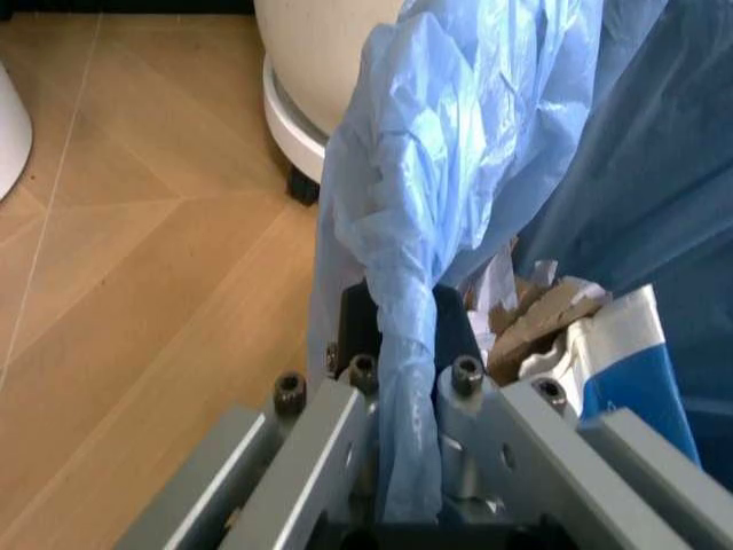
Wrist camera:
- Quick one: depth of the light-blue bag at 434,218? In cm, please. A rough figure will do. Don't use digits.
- ten centimetres
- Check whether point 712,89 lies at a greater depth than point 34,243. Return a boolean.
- false
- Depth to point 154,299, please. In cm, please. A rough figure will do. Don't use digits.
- fifty-four centimetres
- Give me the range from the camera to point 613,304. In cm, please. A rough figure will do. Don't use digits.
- eighteen centimetres
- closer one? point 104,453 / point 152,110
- point 104,453
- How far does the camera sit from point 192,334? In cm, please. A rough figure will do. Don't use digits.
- fifty-three centimetres
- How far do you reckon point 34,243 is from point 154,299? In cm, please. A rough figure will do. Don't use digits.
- twenty centimetres
